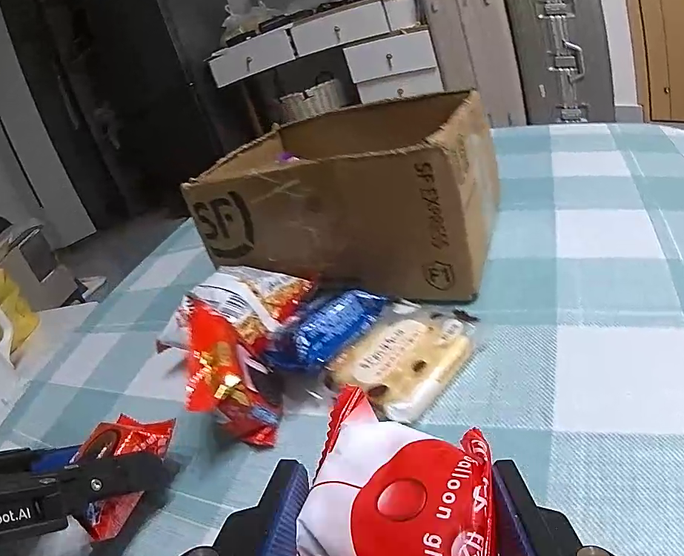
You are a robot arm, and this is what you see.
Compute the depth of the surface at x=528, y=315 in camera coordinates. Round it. 27 cm.
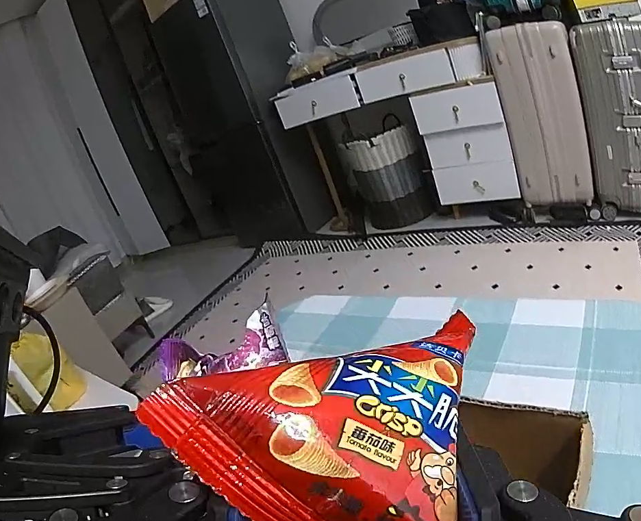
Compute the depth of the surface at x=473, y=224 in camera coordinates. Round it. 185 cm.
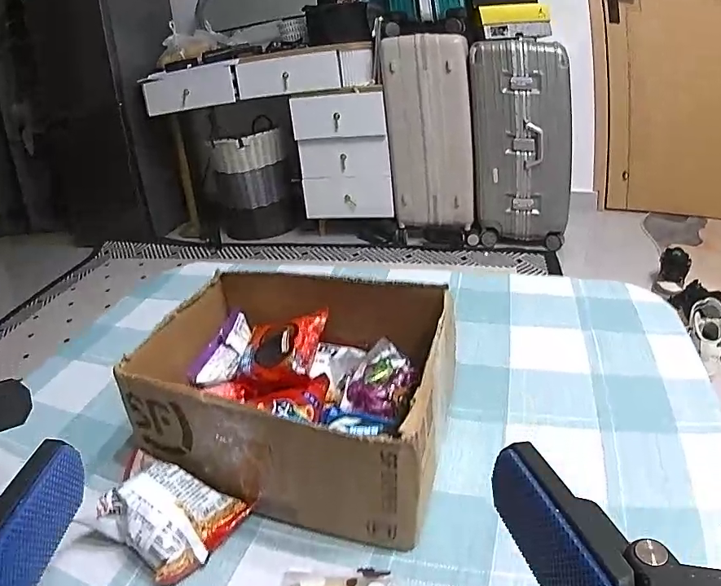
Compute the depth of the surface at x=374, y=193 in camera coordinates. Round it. 205 cm.
